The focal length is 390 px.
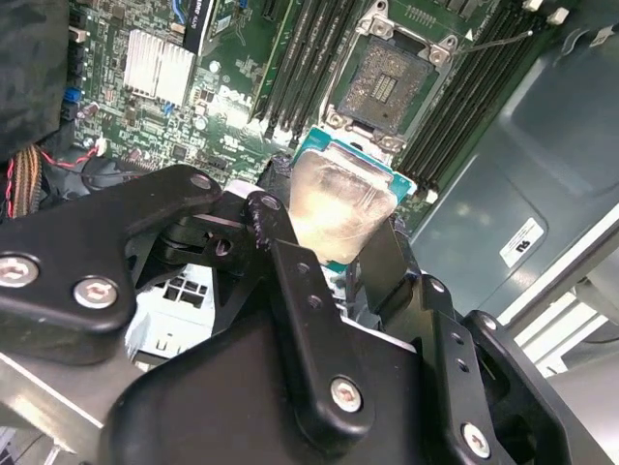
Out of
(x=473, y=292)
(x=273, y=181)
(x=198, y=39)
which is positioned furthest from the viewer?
(x=473, y=292)

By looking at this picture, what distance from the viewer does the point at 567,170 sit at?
0.715ft

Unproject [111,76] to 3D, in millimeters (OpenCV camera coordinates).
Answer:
(-147, -116, 286)

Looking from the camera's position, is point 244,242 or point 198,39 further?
point 198,39

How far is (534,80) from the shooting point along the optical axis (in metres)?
0.276

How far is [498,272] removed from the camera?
242 mm

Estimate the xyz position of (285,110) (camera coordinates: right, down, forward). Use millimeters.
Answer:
(-17, -92, 295)

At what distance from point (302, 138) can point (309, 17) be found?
0.281 ft

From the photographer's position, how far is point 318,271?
0.290 ft

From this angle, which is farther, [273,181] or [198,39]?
[198,39]

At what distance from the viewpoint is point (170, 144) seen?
317 millimetres

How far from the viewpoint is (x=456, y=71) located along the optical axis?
10.96 inches

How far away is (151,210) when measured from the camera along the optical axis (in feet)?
0.278

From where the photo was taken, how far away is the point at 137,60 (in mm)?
270

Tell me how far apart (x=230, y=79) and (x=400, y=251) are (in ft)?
0.701

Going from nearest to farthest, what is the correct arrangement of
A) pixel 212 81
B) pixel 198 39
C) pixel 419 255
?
pixel 198 39 < pixel 212 81 < pixel 419 255

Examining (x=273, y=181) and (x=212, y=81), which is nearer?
(x=273, y=181)

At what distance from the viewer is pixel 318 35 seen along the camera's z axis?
265 mm

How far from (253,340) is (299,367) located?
12 millimetres

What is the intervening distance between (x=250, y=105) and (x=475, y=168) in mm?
184

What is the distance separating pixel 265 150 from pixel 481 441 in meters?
0.279

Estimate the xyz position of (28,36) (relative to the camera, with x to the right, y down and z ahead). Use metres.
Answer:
(-0.156, -0.109, 0.212)

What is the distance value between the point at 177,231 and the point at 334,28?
8.69 inches
